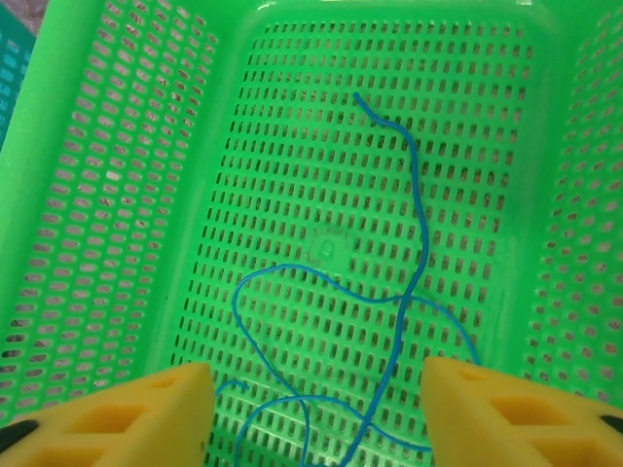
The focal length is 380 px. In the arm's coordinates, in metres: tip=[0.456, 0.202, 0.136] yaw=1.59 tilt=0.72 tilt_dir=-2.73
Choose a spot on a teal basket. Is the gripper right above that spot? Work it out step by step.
Teal basket: at (18, 63)
Going straight down, the gripper lands at: (384, 344)
Offset right in the image ≈ -0.241 m
Offset up in the image ≈ 0.196 m
Image right, in the arm's axes = (cos(yaw), sin(yaw)) = (cos(1.59), sin(1.59)) = (-0.019, 1.000)
Image up, in the arm's axes = (-sin(yaw), cos(yaw)) = (-1.000, -0.019)
Move = offset right × image right + offset up × image up = -0.241 × (-0.019, 1.000) + 0.196 × (-1.000, -0.019) = (-0.191, -0.245) m
Target = tip + move = (0.456, 0.202) + (-0.191, -0.245) = (0.265, -0.043) m
Distance to move = √((-0.191)² + (-0.245)²) = 0.311 m
Lined up (within 0.02 m)? 0.311 ≥ 0.02, so no
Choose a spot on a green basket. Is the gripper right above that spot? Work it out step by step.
Green basket: at (191, 146)
Going straight down, the gripper lands at: (384, 344)
Offset right in the image ≈ -0.111 m
Offset up in the image ≈ 0.121 m
Image right, in the arm's axes = (cos(yaw), sin(yaw)) = (cos(1.59), sin(1.59)) = (-0.019, 1.000)
Image up, in the arm's axes = (-sin(yaw), cos(yaw)) = (-1.000, -0.019)
Move = offset right × image right + offset up × image up = -0.111 × (-0.019, 1.000) + 0.121 × (-1.000, -0.019) = (-0.119, -0.113) m
Target = tip + move = (0.456, 0.202) + (-0.119, -0.113) = (0.337, 0.089) m
Distance to move = √((-0.119)² + (-0.113)²) = 0.164 m
Lined up (within 0.02 m)? 0.164 ≥ 0.02, so no
